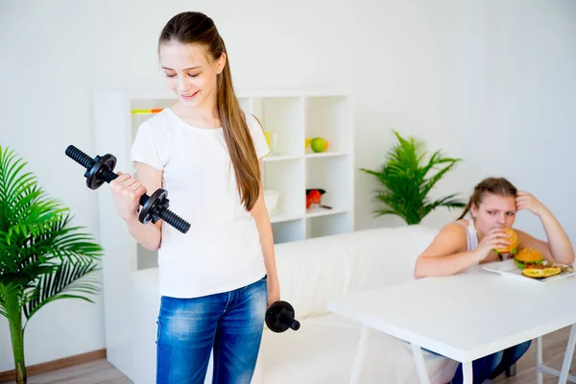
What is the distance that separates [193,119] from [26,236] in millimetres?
1437

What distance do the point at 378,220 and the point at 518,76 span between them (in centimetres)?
157

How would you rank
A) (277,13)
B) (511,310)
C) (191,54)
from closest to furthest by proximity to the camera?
(191,54) < (511,310) < (277,13)

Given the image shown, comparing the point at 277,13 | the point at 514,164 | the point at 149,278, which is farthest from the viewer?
the point at 514,164

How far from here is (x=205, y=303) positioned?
1.73 metres

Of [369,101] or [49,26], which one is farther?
[369,101]

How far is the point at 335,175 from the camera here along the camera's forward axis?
4.36 metres

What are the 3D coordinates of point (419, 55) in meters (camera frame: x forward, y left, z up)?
(5.09, -0.94, 0.98)

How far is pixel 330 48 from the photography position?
4.57 metres

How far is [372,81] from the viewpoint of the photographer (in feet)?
15.8

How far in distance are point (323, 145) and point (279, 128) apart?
284 mm

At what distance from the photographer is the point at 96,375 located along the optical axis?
11.8ft

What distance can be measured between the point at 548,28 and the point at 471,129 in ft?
2.98

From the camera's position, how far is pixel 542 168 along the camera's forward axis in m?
5.30

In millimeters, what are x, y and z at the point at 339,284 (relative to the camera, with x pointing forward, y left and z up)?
(3533, -256, -462)

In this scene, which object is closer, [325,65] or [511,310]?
[511,310]

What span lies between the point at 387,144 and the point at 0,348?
110 inches

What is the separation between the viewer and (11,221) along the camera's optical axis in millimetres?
2926

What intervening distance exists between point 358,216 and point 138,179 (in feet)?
10.9

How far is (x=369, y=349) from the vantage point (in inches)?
114

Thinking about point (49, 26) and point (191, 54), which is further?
point (49, 26)

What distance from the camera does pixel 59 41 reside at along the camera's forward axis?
3.54 meters

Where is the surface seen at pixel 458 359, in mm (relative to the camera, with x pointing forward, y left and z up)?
(2018, -485, -477)
